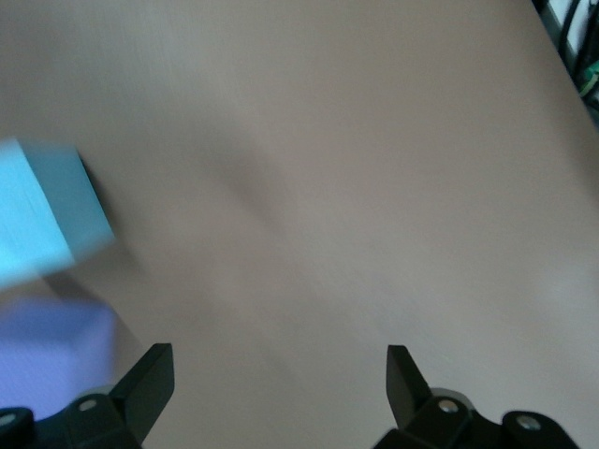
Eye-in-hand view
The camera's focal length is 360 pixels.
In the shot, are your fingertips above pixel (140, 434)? yes
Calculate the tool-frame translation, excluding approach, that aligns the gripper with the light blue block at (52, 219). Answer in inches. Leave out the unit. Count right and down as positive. -4.7, -2.6
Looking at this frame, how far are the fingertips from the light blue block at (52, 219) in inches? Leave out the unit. 5.4
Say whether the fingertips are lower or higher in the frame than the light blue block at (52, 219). lower
